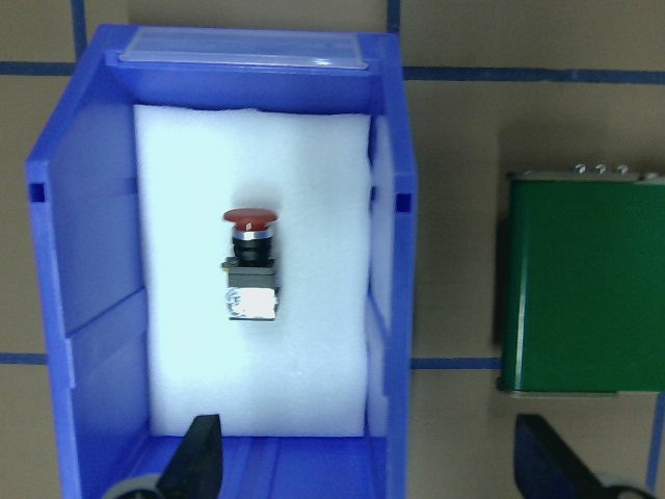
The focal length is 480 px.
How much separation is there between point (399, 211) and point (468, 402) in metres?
0.24

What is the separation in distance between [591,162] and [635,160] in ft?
0.12

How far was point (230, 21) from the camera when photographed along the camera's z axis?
365 mm

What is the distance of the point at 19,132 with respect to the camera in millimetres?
378

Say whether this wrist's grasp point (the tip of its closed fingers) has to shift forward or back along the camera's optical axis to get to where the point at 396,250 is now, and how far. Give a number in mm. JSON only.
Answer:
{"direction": "forward", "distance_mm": 95}

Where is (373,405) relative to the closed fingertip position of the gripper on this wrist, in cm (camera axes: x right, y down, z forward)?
(1.4, 5.0, 17.6)

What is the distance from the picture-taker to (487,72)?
0.37m

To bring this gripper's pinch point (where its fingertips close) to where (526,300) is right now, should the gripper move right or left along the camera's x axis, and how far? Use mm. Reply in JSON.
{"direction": "right", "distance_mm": 120}

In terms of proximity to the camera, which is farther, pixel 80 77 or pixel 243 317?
pixel 243 317

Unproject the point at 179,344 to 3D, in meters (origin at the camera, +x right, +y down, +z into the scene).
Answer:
(-0.122, 0.073, 0.376)

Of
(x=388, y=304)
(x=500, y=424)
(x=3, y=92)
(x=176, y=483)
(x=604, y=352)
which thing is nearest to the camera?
(x=176, y=483)

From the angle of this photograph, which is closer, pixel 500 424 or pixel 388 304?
pixel 388 304

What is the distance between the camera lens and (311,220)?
1.182 feet

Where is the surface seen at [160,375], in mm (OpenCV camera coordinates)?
(-138, 98, 380)

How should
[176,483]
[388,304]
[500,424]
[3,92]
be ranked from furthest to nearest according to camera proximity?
[500,424] > [3,92] > [388,304] > [176,483]

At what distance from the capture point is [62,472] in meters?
0.28

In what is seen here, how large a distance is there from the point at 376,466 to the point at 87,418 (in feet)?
0.60

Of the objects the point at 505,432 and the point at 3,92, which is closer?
the point at 3,92

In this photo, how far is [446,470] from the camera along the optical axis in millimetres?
433

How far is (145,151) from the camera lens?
1.150 feet

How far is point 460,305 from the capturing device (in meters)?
0.41

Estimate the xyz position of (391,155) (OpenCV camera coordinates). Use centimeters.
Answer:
(3.0, -5.2, 26.1)

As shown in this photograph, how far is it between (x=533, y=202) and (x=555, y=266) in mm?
48

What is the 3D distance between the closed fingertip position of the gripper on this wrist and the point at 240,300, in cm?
19.9

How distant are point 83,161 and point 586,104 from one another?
0.36m

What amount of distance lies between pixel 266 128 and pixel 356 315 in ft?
0.51

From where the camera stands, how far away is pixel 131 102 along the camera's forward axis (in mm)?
342
